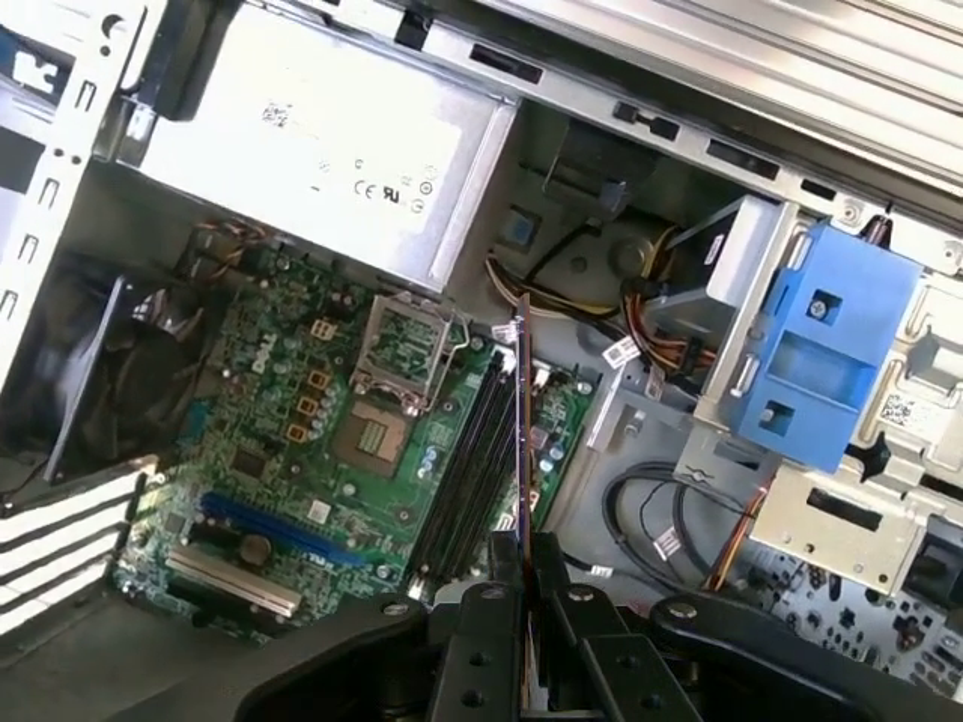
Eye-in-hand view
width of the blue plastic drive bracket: 4.4cm
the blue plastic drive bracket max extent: 8.0cm
